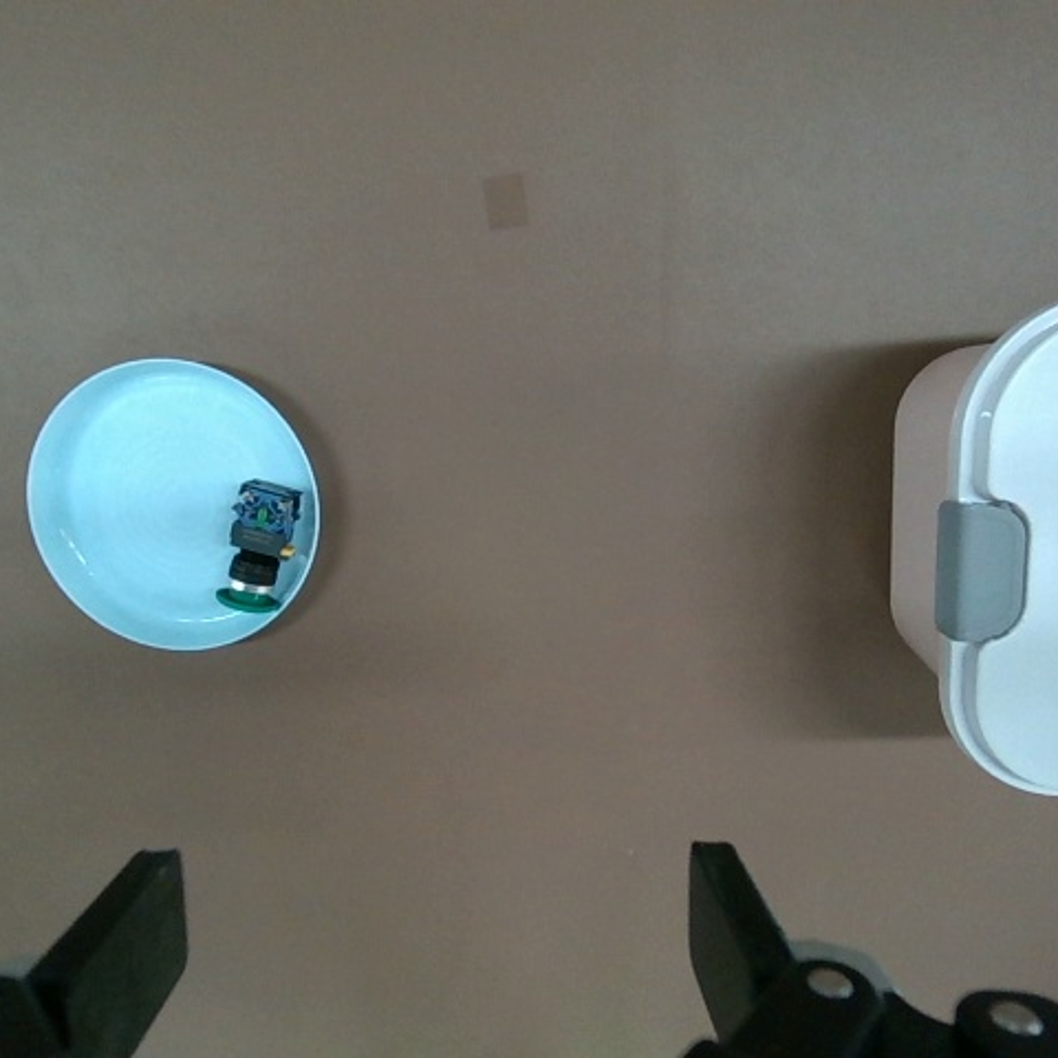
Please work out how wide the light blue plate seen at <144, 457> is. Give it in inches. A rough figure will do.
7in

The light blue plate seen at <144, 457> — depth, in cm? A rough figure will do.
54cm

